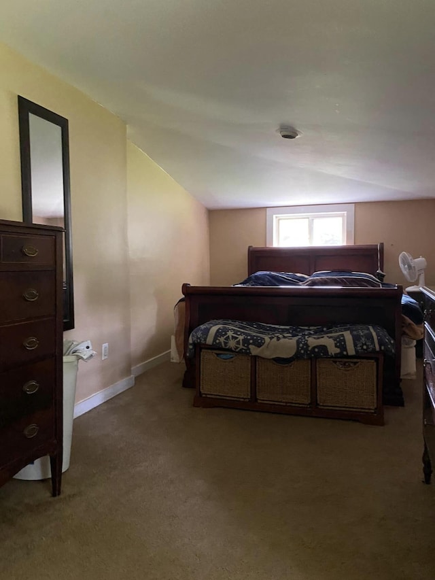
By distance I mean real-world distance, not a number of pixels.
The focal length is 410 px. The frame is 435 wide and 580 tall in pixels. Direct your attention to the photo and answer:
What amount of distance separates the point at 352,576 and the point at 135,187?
313 cm

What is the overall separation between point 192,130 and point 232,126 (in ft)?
1.17

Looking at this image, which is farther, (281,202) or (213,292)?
(281,202)

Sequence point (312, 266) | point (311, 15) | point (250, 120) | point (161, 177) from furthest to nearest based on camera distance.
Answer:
point (312, 266)
point (161, 177)
point (250, 120)
point (311, 15)

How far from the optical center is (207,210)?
5258mm

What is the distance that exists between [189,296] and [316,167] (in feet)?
5.56

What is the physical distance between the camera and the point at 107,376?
2.95 metres

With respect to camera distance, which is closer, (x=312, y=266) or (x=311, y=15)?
(x=311, y=15)

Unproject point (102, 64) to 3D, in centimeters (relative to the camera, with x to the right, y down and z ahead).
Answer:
(-63, -125, 227)

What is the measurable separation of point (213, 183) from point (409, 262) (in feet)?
6.96

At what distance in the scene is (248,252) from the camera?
508 centimetres

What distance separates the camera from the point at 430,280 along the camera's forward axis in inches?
178

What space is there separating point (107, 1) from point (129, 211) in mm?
1831

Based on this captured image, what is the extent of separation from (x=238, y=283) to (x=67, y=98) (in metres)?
2.79

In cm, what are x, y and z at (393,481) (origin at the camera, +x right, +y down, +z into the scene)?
(76, 83, 177)

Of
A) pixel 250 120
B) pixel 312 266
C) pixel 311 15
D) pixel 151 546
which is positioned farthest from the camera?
pixel 312 266

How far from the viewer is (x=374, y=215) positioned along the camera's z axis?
4.70m

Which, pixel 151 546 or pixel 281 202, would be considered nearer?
pixel 151 546

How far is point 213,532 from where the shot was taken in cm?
145

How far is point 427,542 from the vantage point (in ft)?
4.53

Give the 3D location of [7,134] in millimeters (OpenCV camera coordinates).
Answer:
(-1069, -787, 2078)

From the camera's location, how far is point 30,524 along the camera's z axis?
1509 millimetres

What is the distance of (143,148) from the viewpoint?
3.58m
